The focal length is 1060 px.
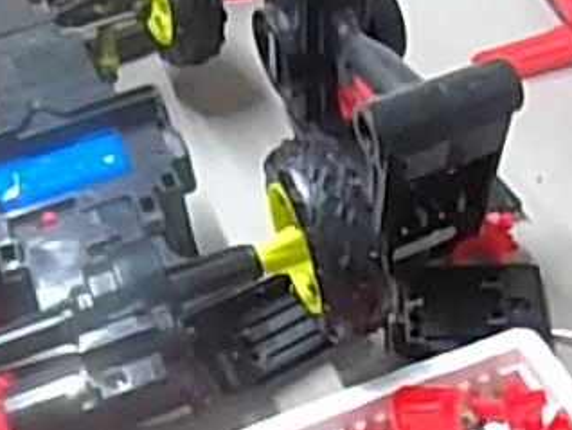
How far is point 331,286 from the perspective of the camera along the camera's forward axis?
1.496 ft

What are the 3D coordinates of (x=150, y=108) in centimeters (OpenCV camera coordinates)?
(-7.5, -5.8, 58.1)

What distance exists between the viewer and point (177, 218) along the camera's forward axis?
53.6 centimetres

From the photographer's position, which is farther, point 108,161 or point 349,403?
point 108,161

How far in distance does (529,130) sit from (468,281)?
13.1 centimetres

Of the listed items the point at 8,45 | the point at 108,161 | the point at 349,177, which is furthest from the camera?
the point at 8,45

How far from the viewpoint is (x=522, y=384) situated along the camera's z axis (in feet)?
1.647

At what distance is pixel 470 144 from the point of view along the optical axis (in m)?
0.508

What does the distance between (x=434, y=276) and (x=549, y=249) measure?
6.7 cm

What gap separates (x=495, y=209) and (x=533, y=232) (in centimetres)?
2.5

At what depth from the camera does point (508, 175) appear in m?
0.627

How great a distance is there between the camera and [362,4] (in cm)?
59.3

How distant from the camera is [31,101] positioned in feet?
1.917

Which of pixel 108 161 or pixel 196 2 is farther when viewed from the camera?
pixel 196 2

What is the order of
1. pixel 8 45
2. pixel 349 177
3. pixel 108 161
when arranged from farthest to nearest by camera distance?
1. pixel 8 45
2. pixel 108 161
3. pixel 349 177

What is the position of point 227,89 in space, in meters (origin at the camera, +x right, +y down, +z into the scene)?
(-0.040, -0.086, 0.717)

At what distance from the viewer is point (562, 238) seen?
0.593 m

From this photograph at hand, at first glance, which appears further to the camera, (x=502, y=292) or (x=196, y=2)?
(x=196, y=2)

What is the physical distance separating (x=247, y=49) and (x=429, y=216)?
6.70 inches

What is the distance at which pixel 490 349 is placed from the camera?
0.511m

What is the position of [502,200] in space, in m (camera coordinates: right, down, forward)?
(0.125, -0.008, 0.610)

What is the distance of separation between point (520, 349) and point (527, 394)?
0.023 m

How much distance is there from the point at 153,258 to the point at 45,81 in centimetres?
16.4
